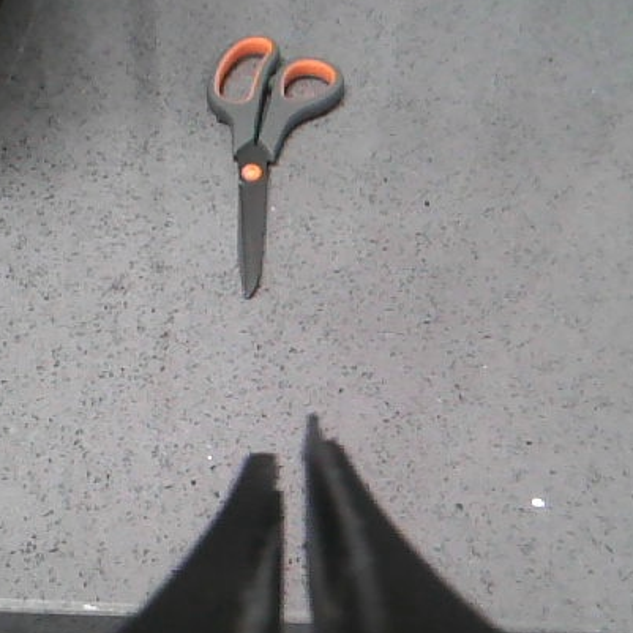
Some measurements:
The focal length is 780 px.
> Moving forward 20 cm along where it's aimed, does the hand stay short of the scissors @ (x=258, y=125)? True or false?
True
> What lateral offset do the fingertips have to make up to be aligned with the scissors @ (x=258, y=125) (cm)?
2.0 to the left
